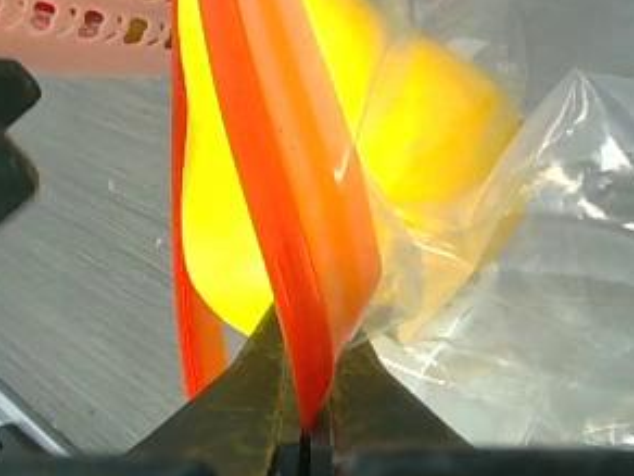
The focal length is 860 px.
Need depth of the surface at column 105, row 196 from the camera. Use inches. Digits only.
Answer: 20.1
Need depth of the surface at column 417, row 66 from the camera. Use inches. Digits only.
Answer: 7.4
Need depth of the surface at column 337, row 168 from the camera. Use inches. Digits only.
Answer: 5.1
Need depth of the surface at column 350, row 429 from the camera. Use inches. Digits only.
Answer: 3.4
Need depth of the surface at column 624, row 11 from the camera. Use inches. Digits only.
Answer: 11.5
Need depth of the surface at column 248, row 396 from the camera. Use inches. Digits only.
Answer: 3.8
